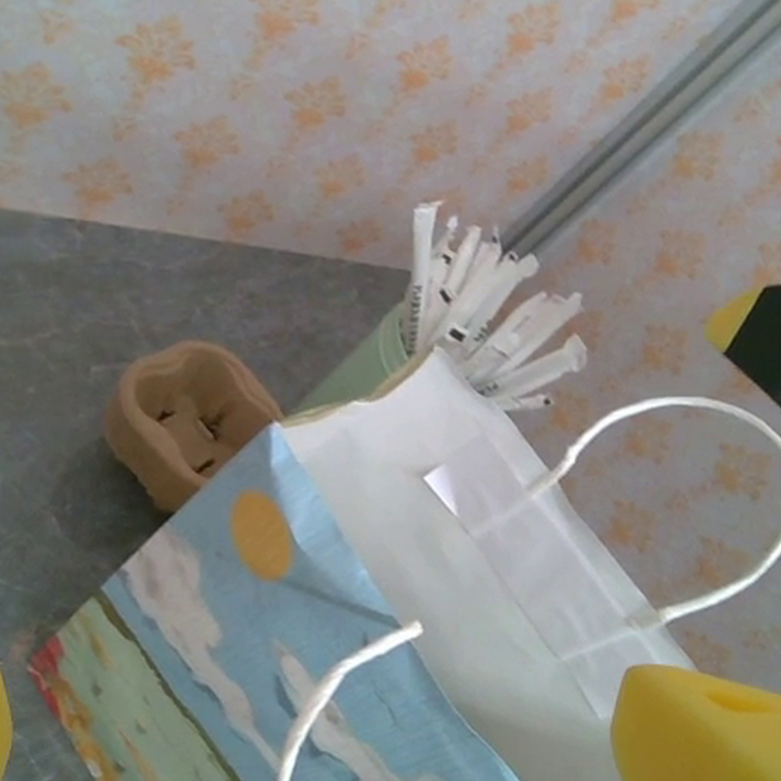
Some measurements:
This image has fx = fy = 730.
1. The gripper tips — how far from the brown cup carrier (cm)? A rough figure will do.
43 centimetres.
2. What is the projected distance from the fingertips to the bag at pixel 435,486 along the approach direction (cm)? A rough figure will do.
22 centimetres.
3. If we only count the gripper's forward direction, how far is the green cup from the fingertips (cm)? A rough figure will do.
41 centimetres.
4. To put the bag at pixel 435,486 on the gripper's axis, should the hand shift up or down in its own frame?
Down.
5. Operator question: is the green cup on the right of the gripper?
Yes.
